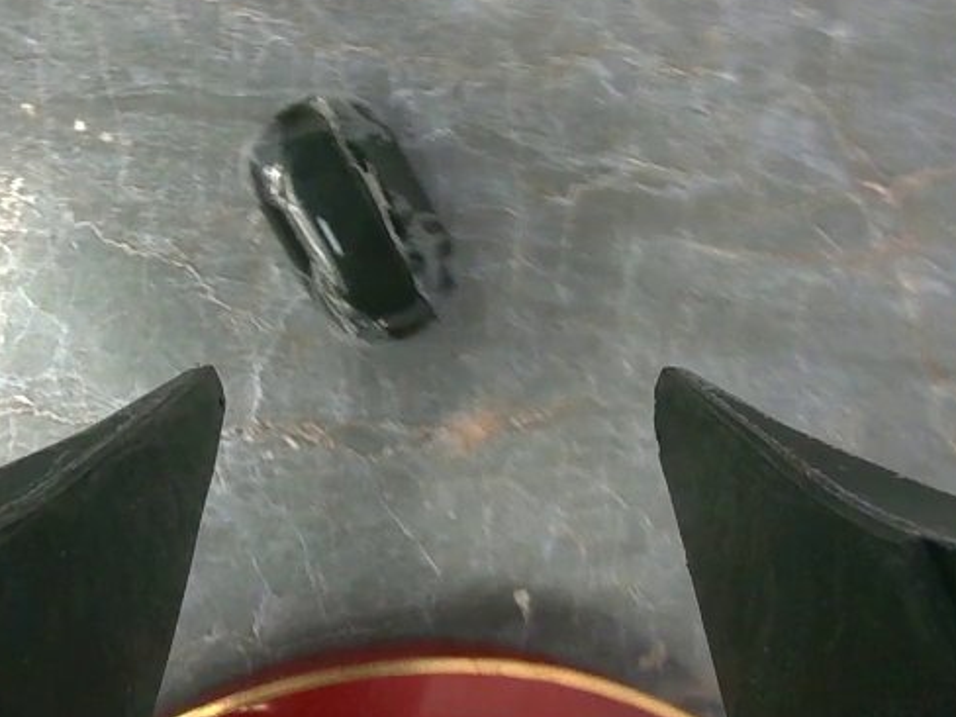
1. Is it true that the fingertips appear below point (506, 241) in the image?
Yes.
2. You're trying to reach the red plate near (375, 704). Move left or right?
Left, judging by the image.
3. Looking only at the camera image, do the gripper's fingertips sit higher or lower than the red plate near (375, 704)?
The gripper's fingertips are higher in the camera image.
